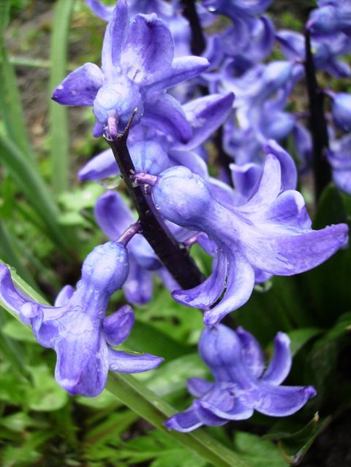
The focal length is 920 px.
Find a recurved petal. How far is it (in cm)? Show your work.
Position in the image: (296, 249)
Opposite edges: (248, 260), (346, 238)
Span in pixels = √((346 - 248)² + (260 - 238)²) = 100 px
Actual span ≈ 1.6 cm
Distance = focal length × actual span / span in pixels = 920 × 1.6 / 100 = 14.7 cm
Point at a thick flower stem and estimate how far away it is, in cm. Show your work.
Position in the image: (316, 122)
Opposite edges: (306, 28), (318, 198)
Span in pixels = √((318 - 306)² + (198 - 28)²) = 170 px
Actual span ≈ 4.1 cm
Distance = focal length × actual span / span in pixels = 920 × 4.1 / 170 = 22.2 cm
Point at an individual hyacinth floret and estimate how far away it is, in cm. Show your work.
Position in the image: (243, 234)
Opposite edges: (135, 177), (331, 255)
Span in pixels = √((331 - 135)² + (255 - 177)²) = 211 px
Actual span ≈ 3.4 cm
Distance = focal length × actual span / span in pixels = 920 × 3.4 / 211 = 14.8 cm
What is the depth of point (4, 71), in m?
0.27
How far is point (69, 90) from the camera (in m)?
0.15
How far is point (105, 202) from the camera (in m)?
0.19
